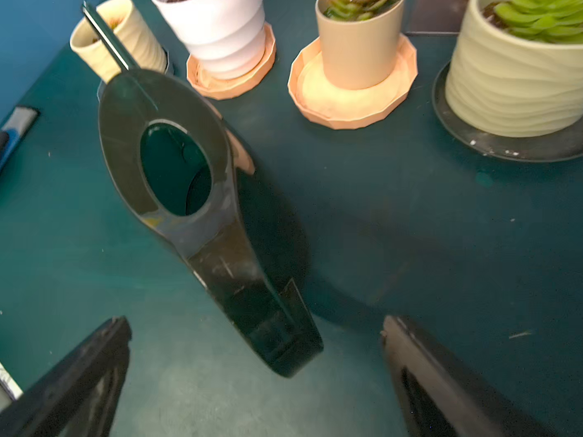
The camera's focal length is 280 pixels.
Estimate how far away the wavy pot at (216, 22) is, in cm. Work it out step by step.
Physical span: about 12.2 cm
Edge pixels: (163, 17), (263, 6)
Span in pixels = sqrt((263 - 163)^2 + (17 - 6)^2) = 101 px
Depth = focal length * physical span / span in pixels = 280 * 12.2 / 101 = 33.8 cm
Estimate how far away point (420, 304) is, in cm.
22.5
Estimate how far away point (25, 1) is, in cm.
59.9
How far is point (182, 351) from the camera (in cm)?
26.3
